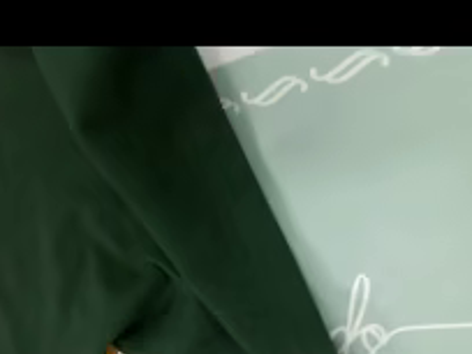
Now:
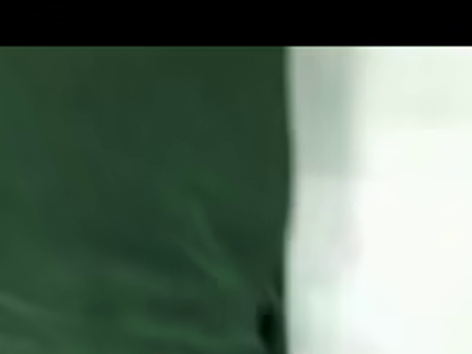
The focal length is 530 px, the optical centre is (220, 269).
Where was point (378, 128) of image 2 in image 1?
out of view
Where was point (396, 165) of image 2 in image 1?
out of view
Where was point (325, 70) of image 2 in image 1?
out of view
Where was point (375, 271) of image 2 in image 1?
out of view
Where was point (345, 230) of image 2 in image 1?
out of view
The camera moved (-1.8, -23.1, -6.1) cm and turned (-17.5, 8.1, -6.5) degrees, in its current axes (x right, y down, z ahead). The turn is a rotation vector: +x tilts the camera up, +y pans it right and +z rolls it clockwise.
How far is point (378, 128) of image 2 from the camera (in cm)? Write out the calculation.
Match in image 1: out of view, so can't triangulate
Depth: about 17.4 cm
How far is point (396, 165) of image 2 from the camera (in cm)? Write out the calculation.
Match in image 1: out of view, so can't triangulate
Depth: about 17.8 cm
